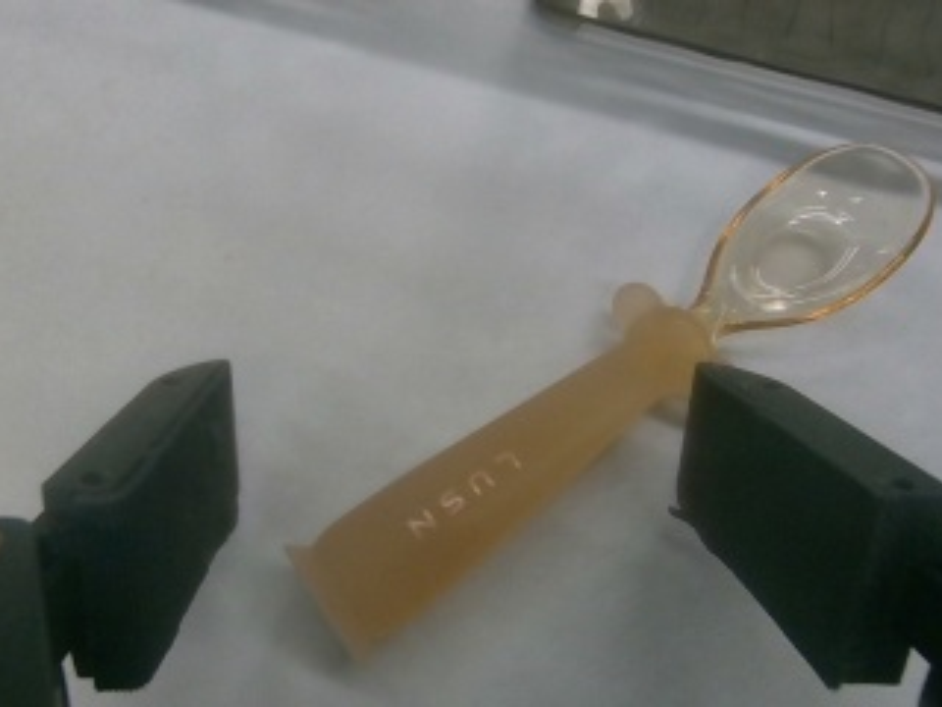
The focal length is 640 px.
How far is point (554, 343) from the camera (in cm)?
12.4
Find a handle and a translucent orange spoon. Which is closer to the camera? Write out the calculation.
Handle: at (392, 552), depth: about 9.2 cm
Translucent orange spoon: at (828, 231), depth: about 13.2 cm
Depths: 9.2 < 13.2
Closer: handle
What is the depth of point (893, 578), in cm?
6.1
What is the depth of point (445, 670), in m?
0.10
